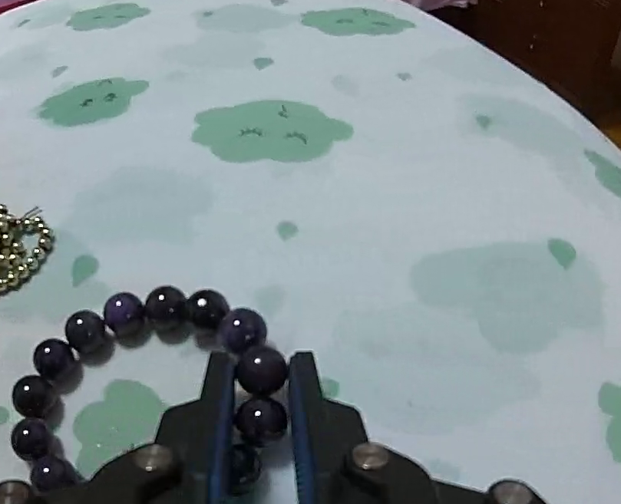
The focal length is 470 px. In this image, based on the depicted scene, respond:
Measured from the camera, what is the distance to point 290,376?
0.376 ft

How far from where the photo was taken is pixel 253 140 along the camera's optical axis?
201 millimetres

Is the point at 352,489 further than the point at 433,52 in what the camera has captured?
No

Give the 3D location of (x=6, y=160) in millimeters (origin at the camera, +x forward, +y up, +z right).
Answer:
(201, 47, -154)

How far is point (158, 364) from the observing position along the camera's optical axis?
136 mm

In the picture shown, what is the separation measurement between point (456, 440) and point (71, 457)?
0.357 feet

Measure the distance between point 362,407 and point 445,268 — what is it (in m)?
0.056

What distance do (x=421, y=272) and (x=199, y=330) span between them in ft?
0.242

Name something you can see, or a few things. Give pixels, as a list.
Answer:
- purple bracelet (147, 370)

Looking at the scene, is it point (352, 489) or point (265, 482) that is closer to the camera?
point (352, 489)

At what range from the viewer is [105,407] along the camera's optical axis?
126 millimetres

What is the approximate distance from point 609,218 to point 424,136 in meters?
0.088

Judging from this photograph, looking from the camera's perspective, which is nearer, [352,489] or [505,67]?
[352,489]

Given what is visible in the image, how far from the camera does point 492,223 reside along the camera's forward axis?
0.165m

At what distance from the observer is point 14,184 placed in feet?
0.623

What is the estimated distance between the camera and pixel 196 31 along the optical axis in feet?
0.887

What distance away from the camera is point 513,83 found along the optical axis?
0.747ft

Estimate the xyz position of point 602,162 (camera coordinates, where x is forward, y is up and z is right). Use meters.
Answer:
(0.191, 0.042, 0.141)
